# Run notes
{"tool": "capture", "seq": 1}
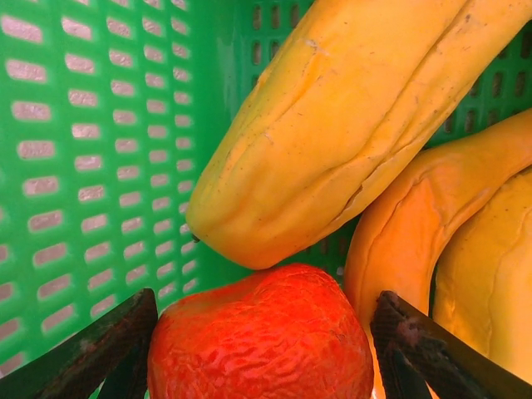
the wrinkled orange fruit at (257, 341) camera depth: 6.7 centimeters
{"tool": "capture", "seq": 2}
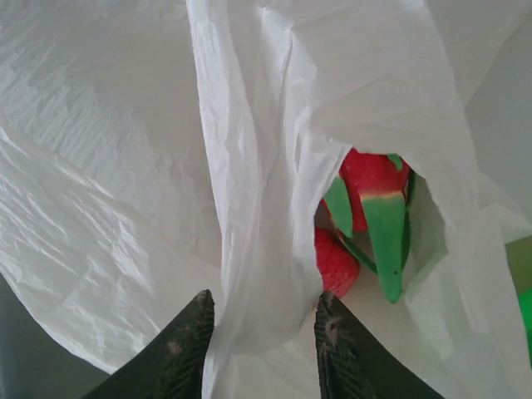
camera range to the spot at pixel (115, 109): 35.9 centimeters
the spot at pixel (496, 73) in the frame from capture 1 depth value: 10.7 centimeters
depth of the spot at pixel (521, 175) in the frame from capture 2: 26.5 centimeters
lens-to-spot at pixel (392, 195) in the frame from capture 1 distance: 9.8 centimeters
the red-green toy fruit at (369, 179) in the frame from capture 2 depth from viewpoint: 23.8 centimeters
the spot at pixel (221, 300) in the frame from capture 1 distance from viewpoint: 8.3 centimeters
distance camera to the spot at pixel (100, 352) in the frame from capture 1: 6.4 centimeters
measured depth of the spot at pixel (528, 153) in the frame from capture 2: 26.4 centimeters
